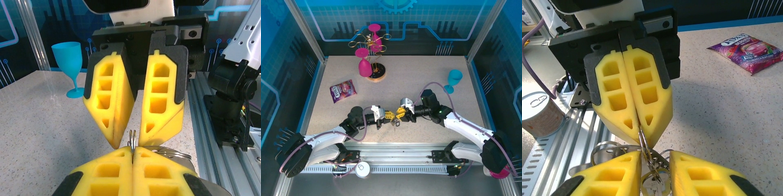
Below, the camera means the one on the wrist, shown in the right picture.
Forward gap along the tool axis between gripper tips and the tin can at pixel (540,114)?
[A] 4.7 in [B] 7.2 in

B

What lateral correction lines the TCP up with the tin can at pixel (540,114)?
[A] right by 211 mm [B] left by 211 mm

B

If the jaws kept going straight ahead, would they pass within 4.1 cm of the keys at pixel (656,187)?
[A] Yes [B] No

A

